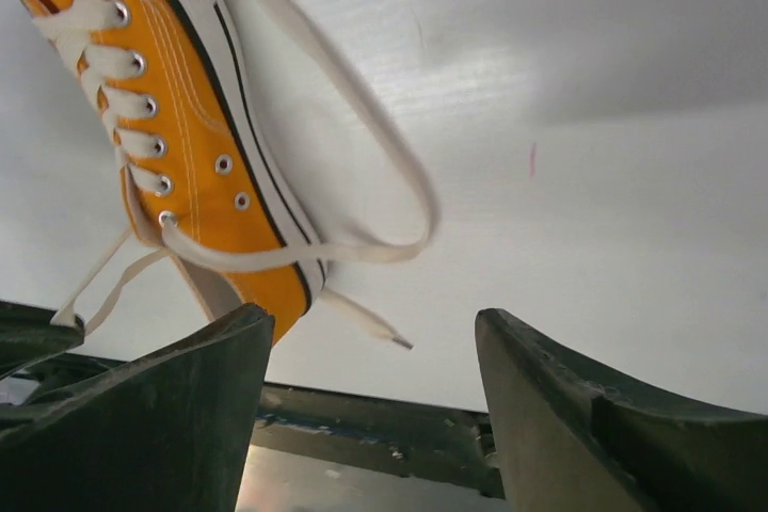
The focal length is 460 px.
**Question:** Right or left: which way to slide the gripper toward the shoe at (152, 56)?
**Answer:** Left, as far as I can tell.

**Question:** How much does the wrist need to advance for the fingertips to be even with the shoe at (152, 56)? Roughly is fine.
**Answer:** The shoe at (152, 56): 9 centimetres.

